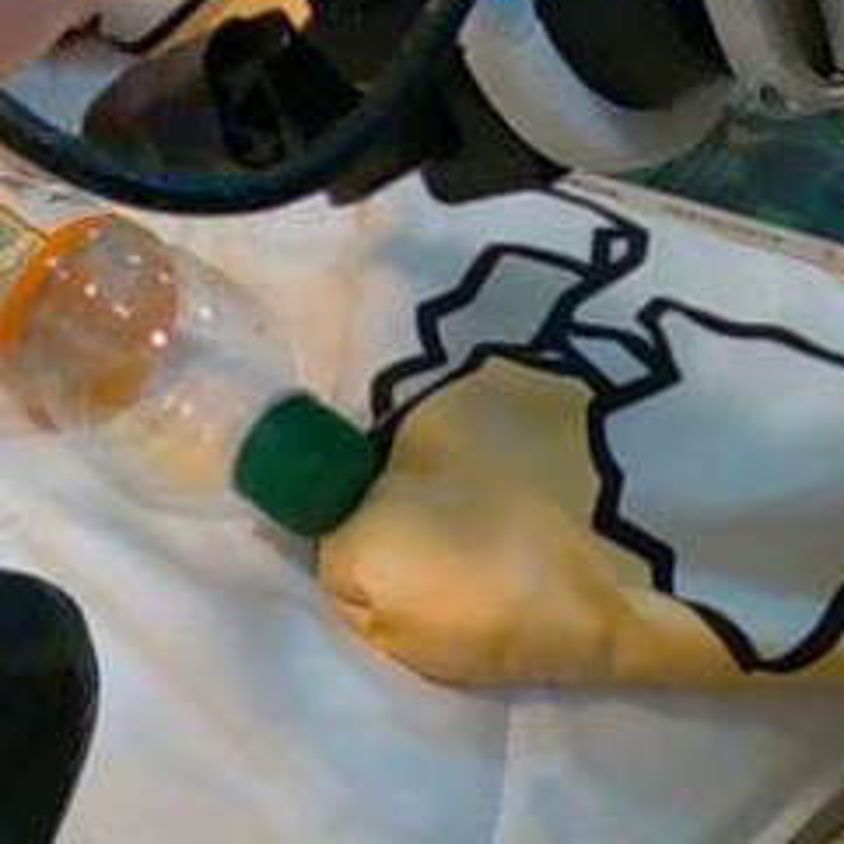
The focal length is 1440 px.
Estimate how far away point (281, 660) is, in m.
0.324
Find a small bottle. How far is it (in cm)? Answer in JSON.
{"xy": [124, 341], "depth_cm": 35.6}
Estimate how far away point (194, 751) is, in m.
0.310
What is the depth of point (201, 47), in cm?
24.1
